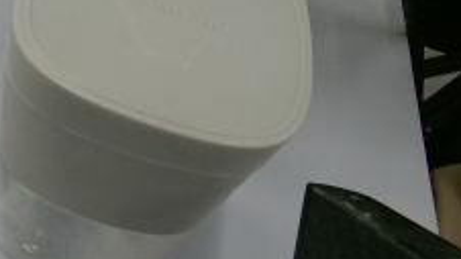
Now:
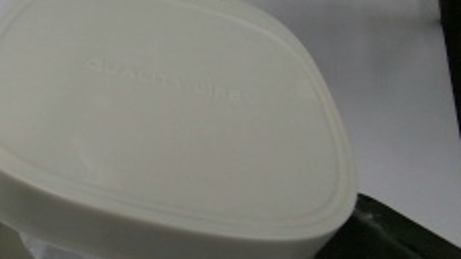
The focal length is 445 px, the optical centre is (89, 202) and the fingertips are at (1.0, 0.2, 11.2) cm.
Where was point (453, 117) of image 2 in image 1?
[417, 119]
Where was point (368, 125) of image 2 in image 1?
[339, 120]
